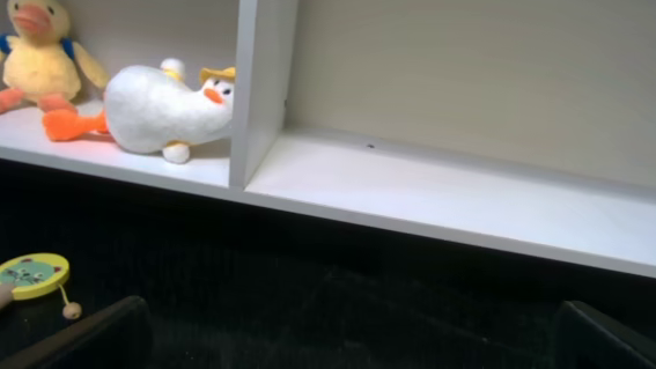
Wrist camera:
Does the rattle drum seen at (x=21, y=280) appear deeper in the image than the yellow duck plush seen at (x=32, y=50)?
no

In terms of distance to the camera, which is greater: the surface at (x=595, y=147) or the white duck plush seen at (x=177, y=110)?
surface at (x=595, y=147)

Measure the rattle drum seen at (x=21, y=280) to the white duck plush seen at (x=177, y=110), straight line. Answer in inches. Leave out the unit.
6.9

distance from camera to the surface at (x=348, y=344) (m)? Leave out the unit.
0.299

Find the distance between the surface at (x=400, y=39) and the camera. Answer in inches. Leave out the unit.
17.4

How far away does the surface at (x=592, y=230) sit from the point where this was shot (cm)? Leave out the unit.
35.5

